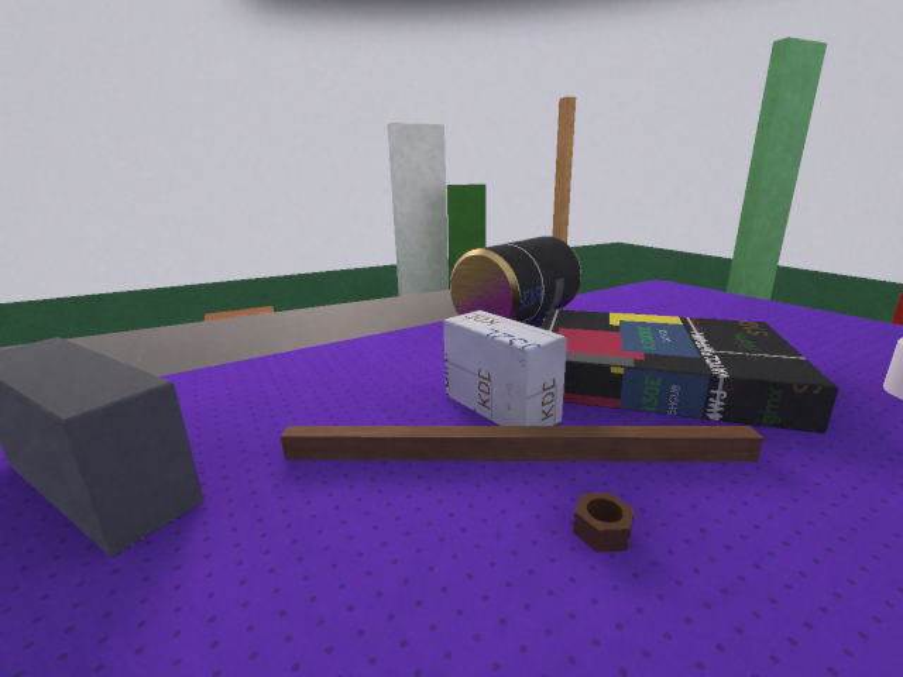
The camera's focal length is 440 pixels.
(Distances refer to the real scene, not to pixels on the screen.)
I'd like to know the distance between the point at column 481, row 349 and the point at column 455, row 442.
around 54 mm
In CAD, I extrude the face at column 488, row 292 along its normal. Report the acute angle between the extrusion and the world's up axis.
around 90 deg
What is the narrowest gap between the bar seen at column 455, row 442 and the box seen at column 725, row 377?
around 26 mm
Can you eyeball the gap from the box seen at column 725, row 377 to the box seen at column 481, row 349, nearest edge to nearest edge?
around 6 mm
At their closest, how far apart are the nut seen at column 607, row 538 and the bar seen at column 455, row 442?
around 35 mm
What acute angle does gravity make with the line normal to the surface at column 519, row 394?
around 90 deg
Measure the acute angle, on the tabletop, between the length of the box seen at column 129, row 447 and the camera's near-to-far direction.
around 57 deg
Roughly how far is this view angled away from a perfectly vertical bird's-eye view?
around 70 deg
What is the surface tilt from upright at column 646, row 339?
around 90 deg
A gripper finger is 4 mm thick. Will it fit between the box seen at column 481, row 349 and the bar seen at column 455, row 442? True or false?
true
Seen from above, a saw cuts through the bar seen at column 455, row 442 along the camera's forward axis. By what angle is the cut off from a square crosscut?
around 3 deg
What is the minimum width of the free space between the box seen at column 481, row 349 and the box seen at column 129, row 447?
around 138 mm
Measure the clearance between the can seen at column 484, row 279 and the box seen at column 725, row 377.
around 13 mm
